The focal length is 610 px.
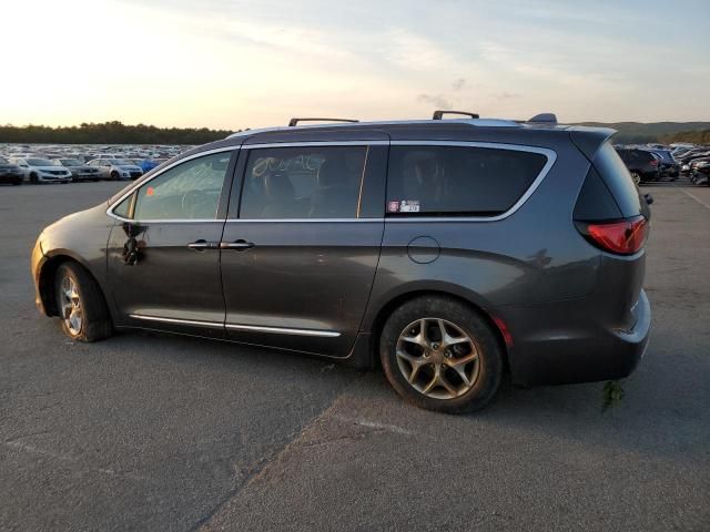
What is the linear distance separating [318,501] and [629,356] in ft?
6.33

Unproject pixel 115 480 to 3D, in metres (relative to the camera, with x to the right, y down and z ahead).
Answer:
(-1.19, 1.07, 3.02)

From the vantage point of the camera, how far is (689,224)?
13.5 meters

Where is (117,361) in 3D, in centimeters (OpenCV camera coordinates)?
(-183, 74, 467)

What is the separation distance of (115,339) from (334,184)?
251 centimetres

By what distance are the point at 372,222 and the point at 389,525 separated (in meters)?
1.85

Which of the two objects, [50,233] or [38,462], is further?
[50,233]

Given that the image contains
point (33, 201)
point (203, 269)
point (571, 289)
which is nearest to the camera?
point (571, 289)

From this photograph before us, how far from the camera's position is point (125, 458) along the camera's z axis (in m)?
3.23

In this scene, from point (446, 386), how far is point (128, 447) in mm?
1869

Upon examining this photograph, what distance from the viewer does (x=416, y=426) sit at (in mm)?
3588

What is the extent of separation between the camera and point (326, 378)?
4340 mm

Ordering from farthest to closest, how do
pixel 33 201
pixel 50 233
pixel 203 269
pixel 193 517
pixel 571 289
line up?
1. pixel 33 201
2. pixel 50 233
3. pixel 203 269
4. pixel 571 289
5. pixel 193 517

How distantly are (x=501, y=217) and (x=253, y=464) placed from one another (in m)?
1.94

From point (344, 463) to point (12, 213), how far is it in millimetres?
16639

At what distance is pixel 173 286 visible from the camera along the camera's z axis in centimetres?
458

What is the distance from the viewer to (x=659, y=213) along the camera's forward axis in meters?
16.2

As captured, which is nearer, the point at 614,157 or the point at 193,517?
the point at 193,517

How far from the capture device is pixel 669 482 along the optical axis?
2947mm

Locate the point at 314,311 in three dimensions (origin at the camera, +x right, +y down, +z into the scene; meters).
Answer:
(-0.27, 0.31, 4.05)

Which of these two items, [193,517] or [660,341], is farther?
[660,341]

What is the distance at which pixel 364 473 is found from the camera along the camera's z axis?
10.1 ft

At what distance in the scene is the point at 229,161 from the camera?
443cm
